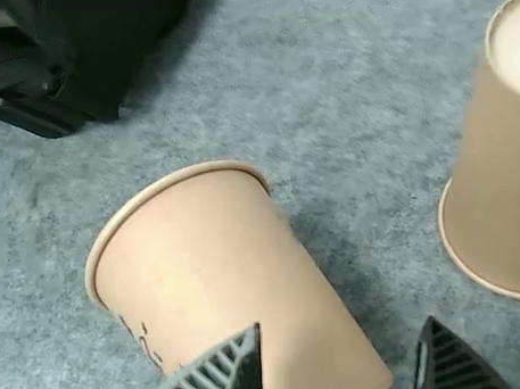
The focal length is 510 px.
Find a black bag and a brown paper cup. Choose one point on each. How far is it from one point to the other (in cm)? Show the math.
Black bag: at (50, 47), depth ≈ 23.8 cm
Brown paper cup: at (199, 258), depth ≈ 15.7 cm
Offset in the image plane ≈ 12.9 cm
Depth offset = 23.8 - 15.7 = 8.1 cm
Straight-line distance = √(offset in the image plane² + depth offset²) = √(12.9² + 8.1²) = 15.2 cm
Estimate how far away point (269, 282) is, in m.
0.156
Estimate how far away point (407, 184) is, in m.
0.234
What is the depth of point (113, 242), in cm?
16.3
